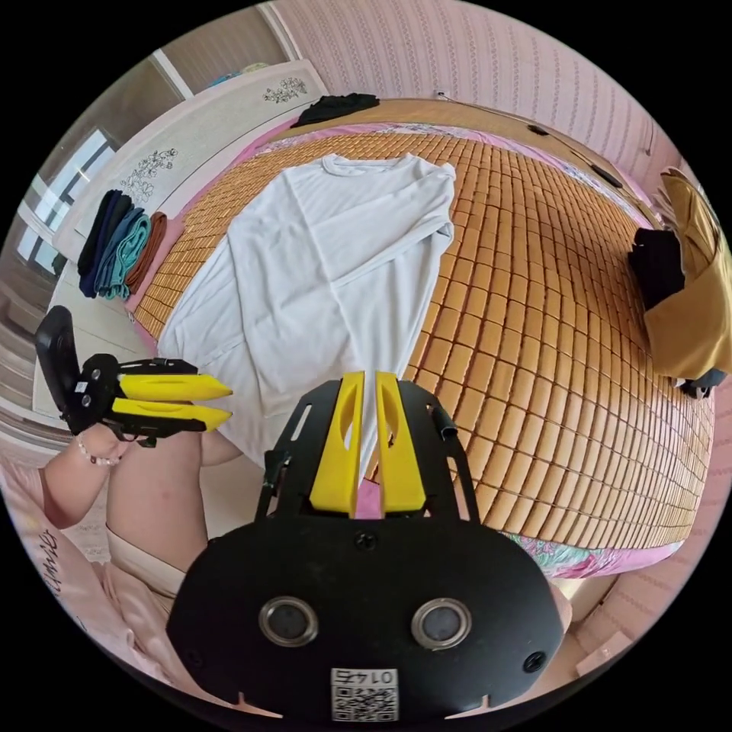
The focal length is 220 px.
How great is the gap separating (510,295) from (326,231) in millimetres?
279

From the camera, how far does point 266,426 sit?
0.23m

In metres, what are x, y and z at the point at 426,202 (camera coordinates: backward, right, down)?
(-0.277, 0.095, -0.278)

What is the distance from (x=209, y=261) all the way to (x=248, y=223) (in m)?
0.11

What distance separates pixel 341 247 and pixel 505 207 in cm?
29.1

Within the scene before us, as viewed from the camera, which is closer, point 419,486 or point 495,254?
point 419,486

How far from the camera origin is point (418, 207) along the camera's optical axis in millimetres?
277

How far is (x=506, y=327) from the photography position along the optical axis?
215 mm

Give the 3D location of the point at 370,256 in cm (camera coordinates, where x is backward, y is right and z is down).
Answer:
(-25.6, 0.4, -15.2)

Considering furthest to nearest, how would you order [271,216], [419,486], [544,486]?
[271,216] → [544,486] → [419,486]

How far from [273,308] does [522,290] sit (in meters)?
0.33

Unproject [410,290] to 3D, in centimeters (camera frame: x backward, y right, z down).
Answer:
(-23.1, 4.8, -9.5)

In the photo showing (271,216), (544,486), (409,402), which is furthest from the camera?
(271,216)

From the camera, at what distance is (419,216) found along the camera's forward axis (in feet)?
0.88

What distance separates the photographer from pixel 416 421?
8.6 centimetres

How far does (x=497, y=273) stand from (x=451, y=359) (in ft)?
0.46

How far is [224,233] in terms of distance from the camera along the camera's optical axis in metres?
0.37

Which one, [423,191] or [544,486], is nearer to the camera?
[544,486]

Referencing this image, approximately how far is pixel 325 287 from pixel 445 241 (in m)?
0.17

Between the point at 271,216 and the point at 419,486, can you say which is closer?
the point at 419,486

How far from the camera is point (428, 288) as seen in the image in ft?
0.74

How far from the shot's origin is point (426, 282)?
0.23 m

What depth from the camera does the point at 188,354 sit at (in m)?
0.28
